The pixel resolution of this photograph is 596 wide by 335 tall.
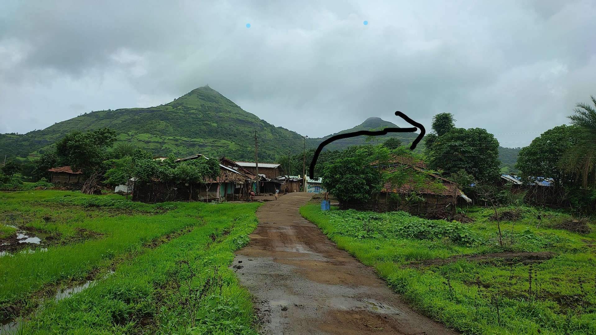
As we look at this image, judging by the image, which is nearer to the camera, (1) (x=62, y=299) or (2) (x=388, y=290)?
(1) (x=62, y=299)

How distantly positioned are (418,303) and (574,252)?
9.35 metres

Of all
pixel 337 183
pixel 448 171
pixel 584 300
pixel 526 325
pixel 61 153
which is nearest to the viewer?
pixel 526 325

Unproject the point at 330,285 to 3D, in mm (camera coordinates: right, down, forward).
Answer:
(871, 3142, 6910)

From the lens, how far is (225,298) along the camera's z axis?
5117mm

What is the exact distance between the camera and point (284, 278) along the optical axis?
286 inches

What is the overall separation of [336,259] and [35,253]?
31.9 feet

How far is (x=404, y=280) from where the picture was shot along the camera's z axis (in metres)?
7.16

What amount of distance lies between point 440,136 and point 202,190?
29.5 metres

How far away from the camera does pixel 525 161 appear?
88.8 feet

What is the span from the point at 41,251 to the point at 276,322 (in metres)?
8.95

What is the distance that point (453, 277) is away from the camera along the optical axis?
7.52 m

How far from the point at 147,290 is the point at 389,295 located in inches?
231

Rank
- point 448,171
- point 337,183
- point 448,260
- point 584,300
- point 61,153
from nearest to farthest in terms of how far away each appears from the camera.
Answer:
point 584,300 → point 448,260 → point 337,183 → point 448,171 → point 61,153

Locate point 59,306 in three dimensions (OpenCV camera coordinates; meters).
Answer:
(-4.57, 2.68, 4.99)

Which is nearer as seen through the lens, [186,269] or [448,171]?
[186,269]

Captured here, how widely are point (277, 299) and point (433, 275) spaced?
475 centimetres

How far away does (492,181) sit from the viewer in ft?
96.6

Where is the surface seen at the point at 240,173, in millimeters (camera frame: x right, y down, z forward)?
(-7111, 790, 32250)

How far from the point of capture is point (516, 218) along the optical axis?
61.8ft

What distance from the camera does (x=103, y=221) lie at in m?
14.4

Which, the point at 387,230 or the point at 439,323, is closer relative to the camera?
the point at 439,323

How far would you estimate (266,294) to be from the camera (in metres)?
6.11
